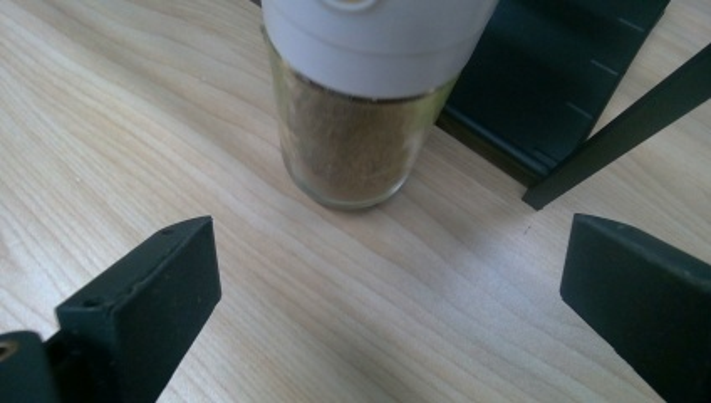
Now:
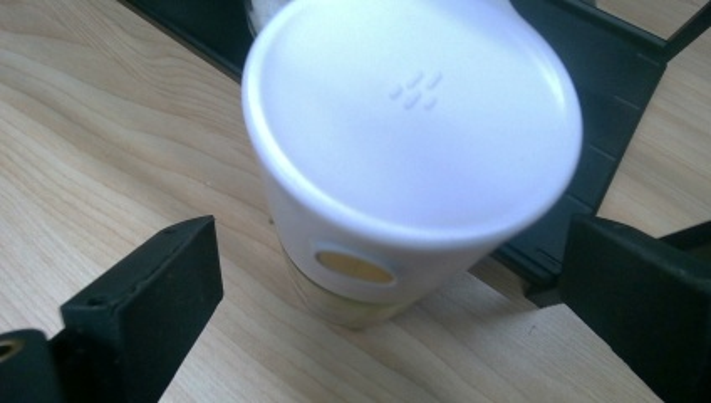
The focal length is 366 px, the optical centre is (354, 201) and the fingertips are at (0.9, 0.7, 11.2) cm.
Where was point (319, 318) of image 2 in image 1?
[309, 203]
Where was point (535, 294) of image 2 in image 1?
[532, 196]
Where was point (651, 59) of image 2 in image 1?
out of view
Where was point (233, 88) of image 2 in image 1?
out of view
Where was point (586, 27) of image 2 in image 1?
out of view
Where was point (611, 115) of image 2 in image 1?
[614, 33]
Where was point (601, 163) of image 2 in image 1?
[603, 76]
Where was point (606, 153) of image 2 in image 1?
[608, 68]
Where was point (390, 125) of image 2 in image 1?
out of view
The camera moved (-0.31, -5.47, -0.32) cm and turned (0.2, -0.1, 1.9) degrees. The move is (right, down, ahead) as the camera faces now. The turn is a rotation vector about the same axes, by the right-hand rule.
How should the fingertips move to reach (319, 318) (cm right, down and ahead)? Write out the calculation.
Same point in image 1: (309, 203)
Lens distortion: small
Without the rotation = (309, 203) rotated by (-0.2, 0.1, -1.9) degrees = (310, 206)
Shift in y = 206 − 318 = -112 px
Pixels from centre = 206 − 201 = 5 px
Depth = (focal length × move down − pixels from centre × move ahead) / shift = (366 × (-5.47) − 5 × (-0.32)) / (-112) = (-2002.02 − (-1.6)) / (-112) = -2000.42 / (-112) = 17.9 cm
Right of the camera = (x − centre x) × depth / focal length = (319 − 354) × 17.9 / 366 = -1.7 cm
Down from the camera = (y − centre y) × depth / focal length = (318 − 201) × 17.9 / 366 = 5.7 cm
From the fingertips = (right, down, depth) − fingertips = (-1.7, 5.7, 17.9) − (0.9, 0.7, 11.2) = (-2.6, 5.0, 6.7) cm
Would closing now pinch that exact spot? no
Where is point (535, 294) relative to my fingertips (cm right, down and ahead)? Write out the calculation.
Same point in image 1: (532, 196)
Lens distortion: small
Without the rotation = (532, 196) rotated by (-0.2, 0.1, -1.9) degrees = (533, 191)
Shift in y = 191 − 294 = -103 px
Pixels from centre = 191 − 201 = -10 px
Depth = (focal length × move down − pixels from centre × move ahead) / shift = (366 × (-5.47) − (-10) × (-0.32)) / (-103) = (-2002.02 − 3.2) / (-103) = -2005.22 / (-103) = 19.5 cm
Right of the camera = (x − centre x) × depth / focal length = (535 − 354) × 19.5 / 366 = 9.6 cm
Down from the camera = (y − centre y) × depth / focal length = (294 − 201) × 19.5 / 366 = 5.0 cm
From the fingertips = (right, down, depth) − fingertips = (9.6, 5.0, 19.5) − (0.9, 0.7, 11.2) = (8.7, 4.3, 8.3) cm
Would closing now pinch that exact spot? no
